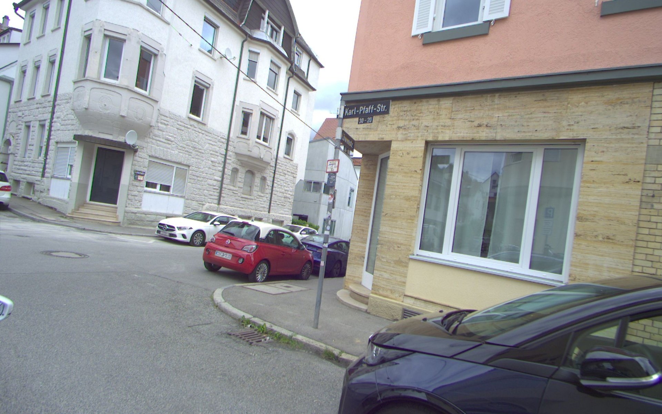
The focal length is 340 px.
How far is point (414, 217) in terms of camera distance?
236 inches

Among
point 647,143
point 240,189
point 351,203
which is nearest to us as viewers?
point 647,143

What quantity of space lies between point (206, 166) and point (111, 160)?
444 cm

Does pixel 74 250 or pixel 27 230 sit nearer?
pixel 74 250

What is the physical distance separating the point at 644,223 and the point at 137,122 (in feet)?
53.0

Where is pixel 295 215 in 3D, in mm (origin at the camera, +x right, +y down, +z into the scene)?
(-3463, -42, 32069)

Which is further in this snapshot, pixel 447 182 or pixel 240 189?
pixel 240 189

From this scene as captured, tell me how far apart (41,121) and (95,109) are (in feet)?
21.4

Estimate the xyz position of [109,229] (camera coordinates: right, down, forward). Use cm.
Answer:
(-848, 48, 1292)

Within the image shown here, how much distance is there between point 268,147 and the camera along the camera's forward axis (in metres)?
21.3

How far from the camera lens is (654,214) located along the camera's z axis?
4.28 meters

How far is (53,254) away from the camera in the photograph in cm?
732

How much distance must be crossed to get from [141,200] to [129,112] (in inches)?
143

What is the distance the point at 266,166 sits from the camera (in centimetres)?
2182

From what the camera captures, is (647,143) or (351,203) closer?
(647,143)

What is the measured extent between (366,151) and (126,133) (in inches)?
459

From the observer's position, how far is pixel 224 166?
63.1 feet

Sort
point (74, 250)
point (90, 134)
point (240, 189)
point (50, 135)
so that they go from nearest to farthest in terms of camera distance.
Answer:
point (74, 250)
point (90, 134)
point (50, 135)
point (240, 189)

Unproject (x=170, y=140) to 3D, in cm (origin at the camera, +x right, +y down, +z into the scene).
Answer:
(-765, -346, 1611)

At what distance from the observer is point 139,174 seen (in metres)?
15.0

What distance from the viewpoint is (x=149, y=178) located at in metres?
15.6

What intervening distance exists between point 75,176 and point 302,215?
774 inches

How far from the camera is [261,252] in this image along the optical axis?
27.2 feet
